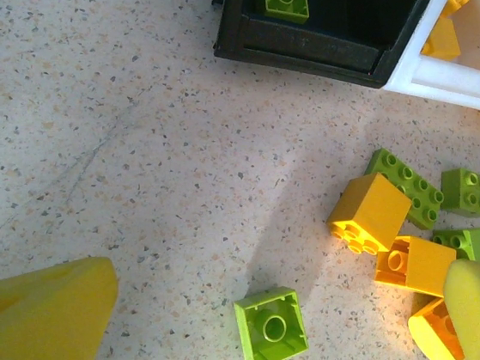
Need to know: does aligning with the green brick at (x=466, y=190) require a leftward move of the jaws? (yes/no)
no
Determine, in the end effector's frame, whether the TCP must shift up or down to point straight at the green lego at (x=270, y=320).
down
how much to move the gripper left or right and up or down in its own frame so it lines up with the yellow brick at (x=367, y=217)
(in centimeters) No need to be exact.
right by 5 cm / down by 5 cm
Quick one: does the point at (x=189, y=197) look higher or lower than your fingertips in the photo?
higher
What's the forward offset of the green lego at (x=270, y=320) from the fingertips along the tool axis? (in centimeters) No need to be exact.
about 5 cm
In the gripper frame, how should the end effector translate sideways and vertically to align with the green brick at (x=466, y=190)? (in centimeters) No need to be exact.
right by 14 cm / down by 7 cm
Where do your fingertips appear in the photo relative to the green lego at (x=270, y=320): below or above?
above
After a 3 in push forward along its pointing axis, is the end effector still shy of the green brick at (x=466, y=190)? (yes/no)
yes
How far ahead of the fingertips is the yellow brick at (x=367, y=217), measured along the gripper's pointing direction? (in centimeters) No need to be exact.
about 9 cm
